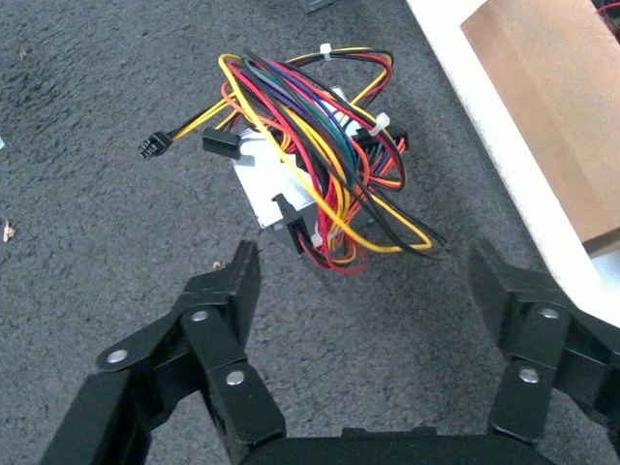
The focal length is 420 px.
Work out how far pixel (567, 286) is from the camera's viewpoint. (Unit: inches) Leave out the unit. 11.9
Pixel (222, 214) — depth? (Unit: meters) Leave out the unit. 0.456
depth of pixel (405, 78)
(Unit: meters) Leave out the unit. 0.446
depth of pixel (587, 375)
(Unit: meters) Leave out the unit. 0.101
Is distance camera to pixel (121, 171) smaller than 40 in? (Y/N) Y
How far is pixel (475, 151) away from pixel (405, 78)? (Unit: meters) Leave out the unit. 0.110
